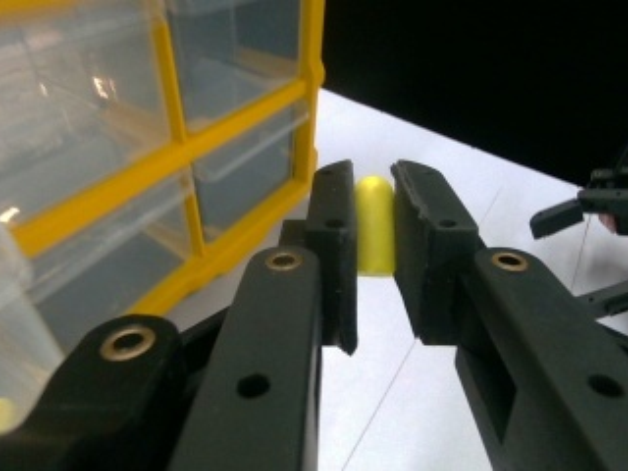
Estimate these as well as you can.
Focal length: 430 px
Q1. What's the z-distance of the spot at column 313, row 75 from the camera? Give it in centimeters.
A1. Approximately 32.5 centimetres.

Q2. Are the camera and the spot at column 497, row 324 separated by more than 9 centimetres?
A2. No.

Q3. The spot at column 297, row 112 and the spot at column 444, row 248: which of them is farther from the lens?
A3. The spot at column 297, row 112.

